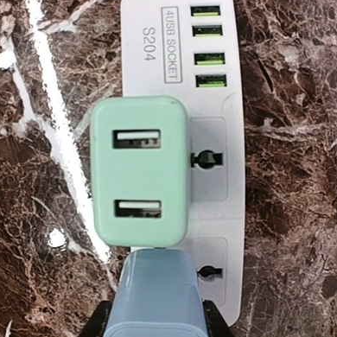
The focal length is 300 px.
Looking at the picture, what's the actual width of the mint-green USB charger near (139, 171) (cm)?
I'd put it at 2.5 centimeters.

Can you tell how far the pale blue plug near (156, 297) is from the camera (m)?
The camera is 0.077 meters from the pale blue plug near (156, 297).

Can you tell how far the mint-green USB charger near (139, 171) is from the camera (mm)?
The camera is 74 millimeters from the mint-green USB charger near (139, 171).

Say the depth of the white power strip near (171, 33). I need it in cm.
Maybe 11.4 centimeters.

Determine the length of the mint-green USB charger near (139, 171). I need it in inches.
Roughly 1.5 inches.

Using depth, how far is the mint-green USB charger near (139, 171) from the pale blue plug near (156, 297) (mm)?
I'd say 36 millimeters.

